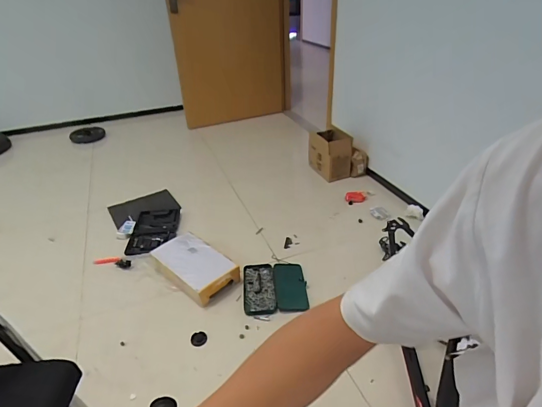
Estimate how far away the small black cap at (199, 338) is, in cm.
124.6
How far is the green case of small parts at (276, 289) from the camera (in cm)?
142.1
